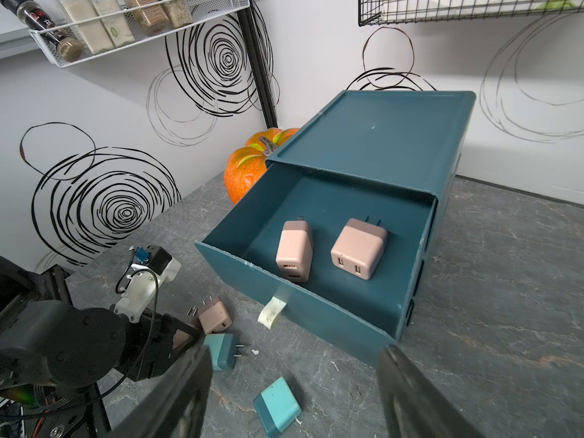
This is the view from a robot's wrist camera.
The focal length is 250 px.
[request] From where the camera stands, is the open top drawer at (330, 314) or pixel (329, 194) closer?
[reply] the open top drawer at (330, 314)
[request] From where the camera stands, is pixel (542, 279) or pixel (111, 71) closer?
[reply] pixel (542, 279)
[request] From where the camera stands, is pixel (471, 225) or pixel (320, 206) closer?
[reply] pixel (320, 206)
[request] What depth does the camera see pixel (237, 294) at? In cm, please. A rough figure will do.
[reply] about 44 centimetres
